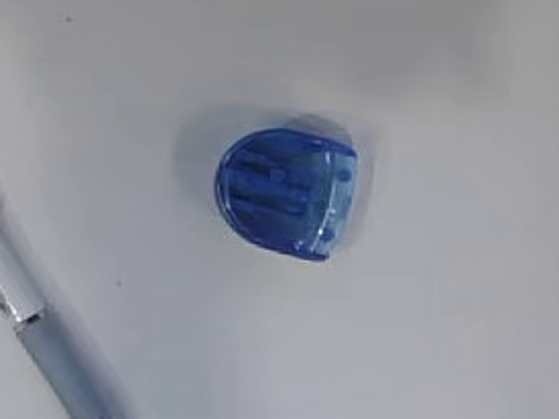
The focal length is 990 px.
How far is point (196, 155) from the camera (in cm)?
31.0
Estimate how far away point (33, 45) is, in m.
0.308
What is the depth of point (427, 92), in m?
0.305
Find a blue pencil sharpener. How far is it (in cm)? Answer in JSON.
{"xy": [283, 184], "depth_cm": 29.7}
